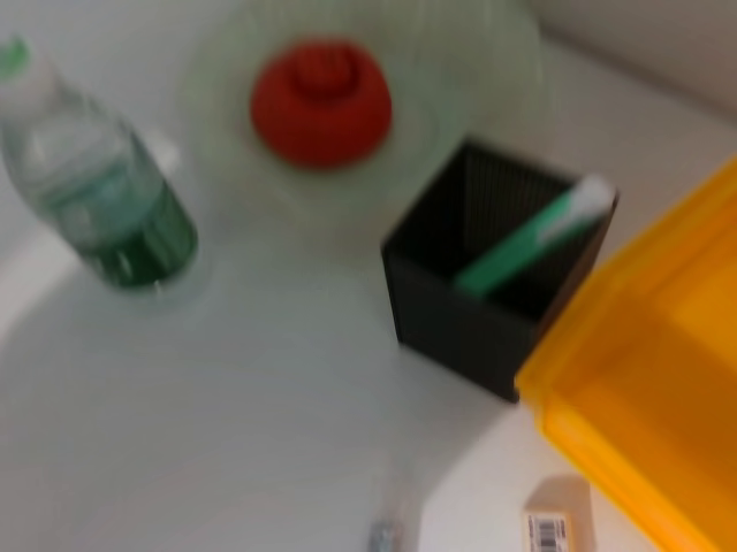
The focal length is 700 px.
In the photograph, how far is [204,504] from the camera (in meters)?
0.35

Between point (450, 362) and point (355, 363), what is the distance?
0.183ft

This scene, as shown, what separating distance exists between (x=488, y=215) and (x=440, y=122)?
0.445 ft

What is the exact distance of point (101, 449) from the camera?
376 millimetres

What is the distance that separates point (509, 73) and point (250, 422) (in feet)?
0.90

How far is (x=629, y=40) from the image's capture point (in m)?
0.45

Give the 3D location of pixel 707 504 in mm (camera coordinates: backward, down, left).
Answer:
(-329, 106, -155)

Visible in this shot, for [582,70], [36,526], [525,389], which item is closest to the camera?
[525,389]

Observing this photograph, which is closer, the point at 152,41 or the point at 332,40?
the point at 332,40

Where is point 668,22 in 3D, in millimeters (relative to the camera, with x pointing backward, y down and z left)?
(-423, -154, -176)

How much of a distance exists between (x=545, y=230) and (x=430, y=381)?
10.9 cm

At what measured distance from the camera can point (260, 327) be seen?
0.41m

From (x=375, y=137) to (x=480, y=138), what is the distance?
7.2 centimetres

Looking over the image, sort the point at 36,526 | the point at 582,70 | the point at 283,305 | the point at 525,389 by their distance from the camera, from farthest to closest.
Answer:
1. the point at 582,70
2. the point at 283,305
3. the point at 36,526
4. the point at 525,389

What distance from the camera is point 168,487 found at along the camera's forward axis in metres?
0.36

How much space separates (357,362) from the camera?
1.277 ft

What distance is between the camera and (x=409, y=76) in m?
0.49

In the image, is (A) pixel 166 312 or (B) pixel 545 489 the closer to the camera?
(B) pixel 545 489

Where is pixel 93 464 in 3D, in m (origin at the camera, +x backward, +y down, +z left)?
(-0.372, 0.099, 0.149)

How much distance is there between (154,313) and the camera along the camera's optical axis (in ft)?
1.37

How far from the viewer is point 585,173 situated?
0.45 metres

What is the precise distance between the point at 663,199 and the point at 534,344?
184 mm

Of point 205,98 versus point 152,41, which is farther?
point 152,41
